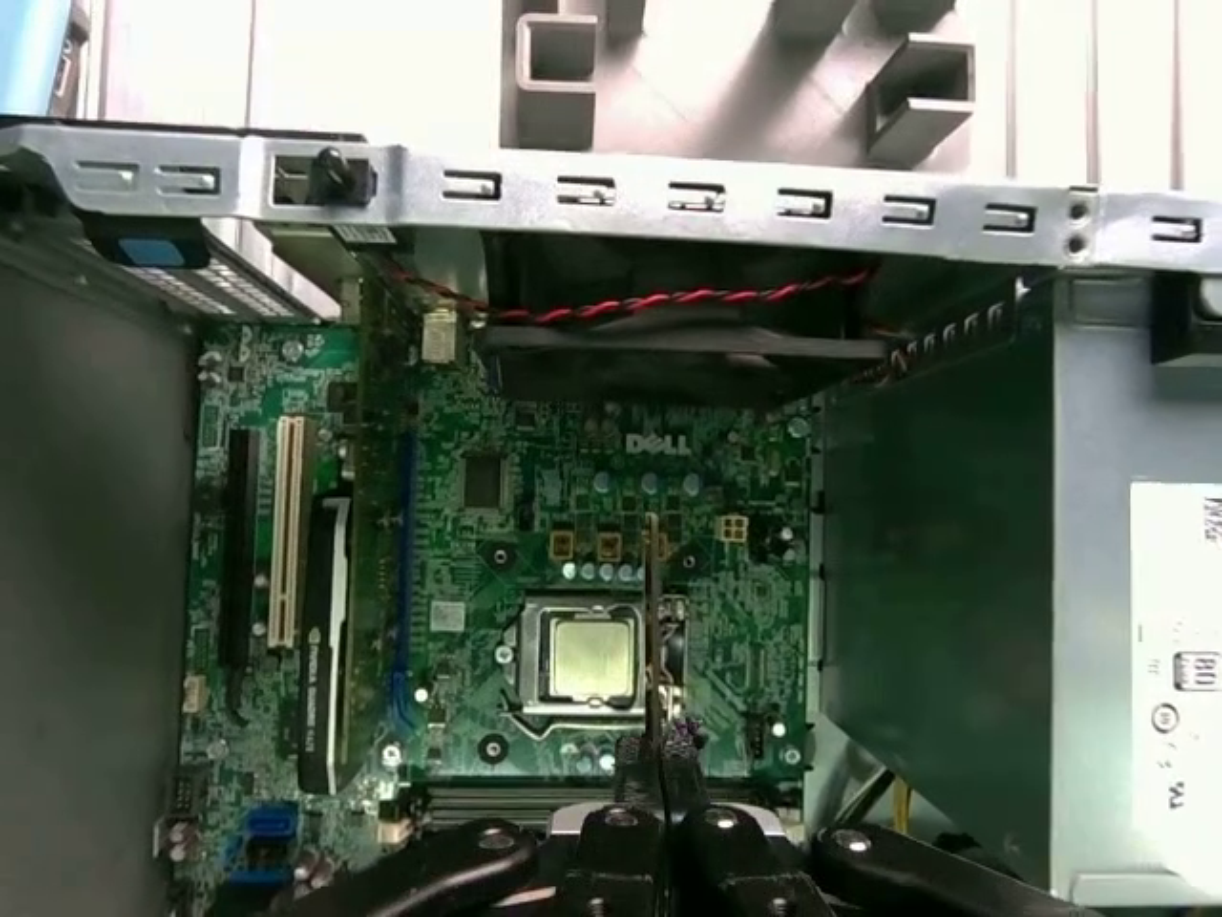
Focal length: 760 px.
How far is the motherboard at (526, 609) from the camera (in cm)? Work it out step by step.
Physical size ≈ 24.5 cm
Edge pixels: (187, 602), (808, 615)
Apparent size = √((808 - 187)² + (615 - 602)²) = 621 px
Depth = focal length · physical size / apparent size = 760 · 24.5 / 621 = 30.0 cm
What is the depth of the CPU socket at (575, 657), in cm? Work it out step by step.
Physical size ≈ 4.8 cm
Edge pixels: (573, 595), (577, 718)
Apparent size = √((577 - 573)² + (718 - 595)²) = 123 px
Depth = focal length · physical size / apparent size = 760 · 4.8 / 123 = 29.7 cm
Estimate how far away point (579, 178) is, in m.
0.148
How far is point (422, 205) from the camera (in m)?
0.146
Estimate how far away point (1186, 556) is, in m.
0.170
